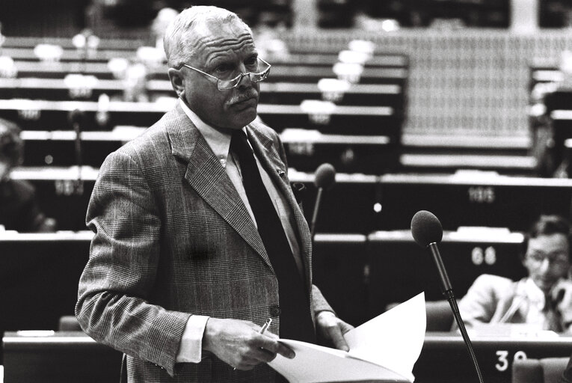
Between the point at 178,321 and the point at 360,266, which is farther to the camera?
the point at 360,266

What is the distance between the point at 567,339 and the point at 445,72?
1417 cm

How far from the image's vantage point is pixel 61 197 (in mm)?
8789

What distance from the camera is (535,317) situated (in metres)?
6.24

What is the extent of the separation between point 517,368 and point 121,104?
29.3 feet

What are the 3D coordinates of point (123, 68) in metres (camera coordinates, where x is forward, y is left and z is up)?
(14.90, 1.52, 1.15)

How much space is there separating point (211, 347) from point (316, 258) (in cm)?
396

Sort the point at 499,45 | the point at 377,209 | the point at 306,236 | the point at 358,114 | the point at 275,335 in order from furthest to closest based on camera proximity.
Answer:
1. the point at 499,45
2. the point at 358,114
3. the point at 377,209
4. the point at 306,236
5. the point at 275,335

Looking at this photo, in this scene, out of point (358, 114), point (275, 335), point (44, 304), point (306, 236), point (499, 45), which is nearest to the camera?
point (275, 335)

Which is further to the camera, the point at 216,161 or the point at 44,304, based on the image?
the point at 44,304

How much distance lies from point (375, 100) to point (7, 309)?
872cm

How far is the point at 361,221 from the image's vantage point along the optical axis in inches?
323

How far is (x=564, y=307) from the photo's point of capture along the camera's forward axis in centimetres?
627

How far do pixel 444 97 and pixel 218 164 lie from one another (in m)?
15.7

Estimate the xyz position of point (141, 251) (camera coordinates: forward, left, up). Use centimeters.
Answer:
(260, 24, -10)

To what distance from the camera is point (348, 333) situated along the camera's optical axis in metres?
3.02

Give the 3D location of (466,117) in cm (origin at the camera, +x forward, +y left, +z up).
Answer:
(1820, -206, 85)

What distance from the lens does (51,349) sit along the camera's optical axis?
4180 millimetres

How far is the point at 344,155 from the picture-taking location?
12531 mm

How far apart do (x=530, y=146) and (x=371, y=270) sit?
30.2 feet

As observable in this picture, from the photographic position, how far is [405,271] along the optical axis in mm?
6750

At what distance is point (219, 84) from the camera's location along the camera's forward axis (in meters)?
2.77

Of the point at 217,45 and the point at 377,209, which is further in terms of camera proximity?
the point at 377,209
